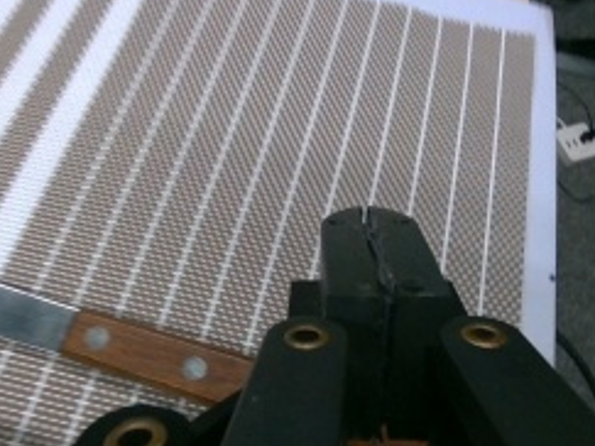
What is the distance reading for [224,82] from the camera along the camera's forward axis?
19.0cm

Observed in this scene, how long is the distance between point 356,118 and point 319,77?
2.2cm

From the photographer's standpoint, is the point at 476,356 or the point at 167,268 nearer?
the point at 476,356

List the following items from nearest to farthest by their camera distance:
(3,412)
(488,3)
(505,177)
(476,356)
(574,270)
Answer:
(476,356), (3,412), (505,177), (488,3), (574,270)

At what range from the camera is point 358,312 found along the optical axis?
0.244 ft

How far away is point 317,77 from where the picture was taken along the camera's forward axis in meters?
0.192

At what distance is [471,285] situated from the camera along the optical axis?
158mm

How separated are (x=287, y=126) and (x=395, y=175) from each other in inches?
1.58

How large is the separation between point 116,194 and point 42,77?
0.057 metres

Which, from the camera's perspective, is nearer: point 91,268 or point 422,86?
point 91,268

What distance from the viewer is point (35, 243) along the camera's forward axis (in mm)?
163

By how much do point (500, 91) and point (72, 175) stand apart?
151 mm

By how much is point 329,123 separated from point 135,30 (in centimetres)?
8.2

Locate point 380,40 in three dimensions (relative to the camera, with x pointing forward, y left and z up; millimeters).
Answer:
(200, -32, 69)

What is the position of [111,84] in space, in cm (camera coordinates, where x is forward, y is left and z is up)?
(18.9, 6.5, 4.9)

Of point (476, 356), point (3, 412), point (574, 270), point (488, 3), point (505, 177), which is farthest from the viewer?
point (574, 270)

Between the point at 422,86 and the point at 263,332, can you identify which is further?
the point at 422,86

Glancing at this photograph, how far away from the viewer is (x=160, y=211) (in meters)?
0.167

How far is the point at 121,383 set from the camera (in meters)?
0.145

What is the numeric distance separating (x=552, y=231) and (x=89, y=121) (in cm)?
15.7

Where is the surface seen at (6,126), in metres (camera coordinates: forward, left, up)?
(0.182, 0.097, 0.032)

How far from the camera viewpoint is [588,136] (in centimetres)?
94.5

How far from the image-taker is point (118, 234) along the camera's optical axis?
0.164 meters
